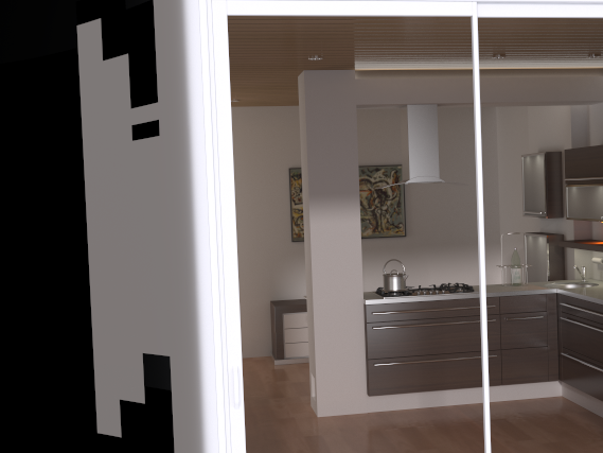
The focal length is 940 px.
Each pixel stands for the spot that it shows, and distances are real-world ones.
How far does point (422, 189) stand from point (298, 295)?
1.81 metres

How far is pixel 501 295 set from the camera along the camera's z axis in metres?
7.45

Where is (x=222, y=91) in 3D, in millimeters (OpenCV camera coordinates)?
(-316, -539, 3814)

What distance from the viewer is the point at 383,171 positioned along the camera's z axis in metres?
10.3

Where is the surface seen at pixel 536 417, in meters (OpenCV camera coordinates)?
(1.77, 1.44, 6.97)

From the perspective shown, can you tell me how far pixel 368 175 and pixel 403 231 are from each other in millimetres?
737

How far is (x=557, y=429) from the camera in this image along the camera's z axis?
6.60 m

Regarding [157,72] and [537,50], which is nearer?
[157,72]

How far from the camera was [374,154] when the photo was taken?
34.0 ft

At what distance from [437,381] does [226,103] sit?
13.8ft

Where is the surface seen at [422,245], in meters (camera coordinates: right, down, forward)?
(1.35, 0.21, 10.45)

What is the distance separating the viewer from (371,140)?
10.3 meters

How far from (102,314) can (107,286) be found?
110 mm

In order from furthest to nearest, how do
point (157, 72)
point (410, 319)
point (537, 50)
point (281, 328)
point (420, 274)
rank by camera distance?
1. point (420, 274)
2. point (281, 328)
3. point (410, 319)
4. point (537, 50)
5. point (157, 72)

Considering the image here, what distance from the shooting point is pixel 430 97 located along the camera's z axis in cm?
741

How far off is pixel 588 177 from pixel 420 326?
1784mm

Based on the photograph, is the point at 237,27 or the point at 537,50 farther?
the point at 537,50

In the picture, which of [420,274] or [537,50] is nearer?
[537,50]

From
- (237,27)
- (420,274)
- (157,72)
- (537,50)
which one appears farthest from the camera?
(420,274)

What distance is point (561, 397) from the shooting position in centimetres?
758

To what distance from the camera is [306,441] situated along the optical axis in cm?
666

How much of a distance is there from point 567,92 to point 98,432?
5165 mm

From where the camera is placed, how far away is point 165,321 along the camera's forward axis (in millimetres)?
3786
